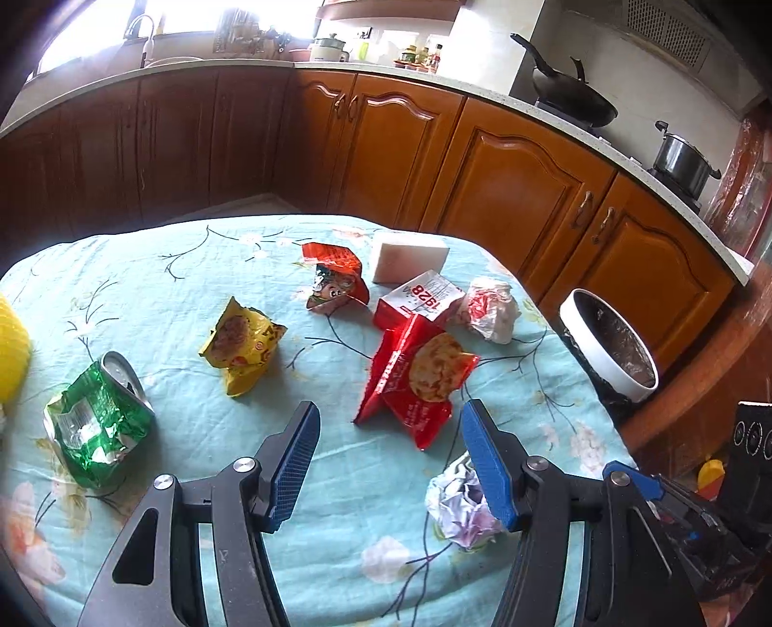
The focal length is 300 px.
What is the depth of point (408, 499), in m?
0.169
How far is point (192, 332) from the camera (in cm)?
20.9
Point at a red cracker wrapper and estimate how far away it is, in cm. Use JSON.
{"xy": [415, 381], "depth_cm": 20.3}
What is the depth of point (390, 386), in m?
0.199
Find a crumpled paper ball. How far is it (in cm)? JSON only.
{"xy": [459, 502], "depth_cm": 14.6}
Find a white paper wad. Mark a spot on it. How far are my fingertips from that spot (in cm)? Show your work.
Where the fingertips would meet: at (388, 407), depth ≈ 13.1 cm
White paper wad: at (490, 309), depth ≈ 27.6 cm
Ahead = object depth - fingertip depth = 27.6 - 13.1 = 14.5 cm
Right of the fingertips ≈ 9.7 cm
Down from the fingertips ≈ -5.3 cm
Total distance = sqrt(ahead^2 + right^2 + down^2) = sqrt(14.5^2 + 9.7^2 + (-5.3)^2) = 18.2 cm
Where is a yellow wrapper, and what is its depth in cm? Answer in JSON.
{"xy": [241, 347], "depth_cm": 19.2}
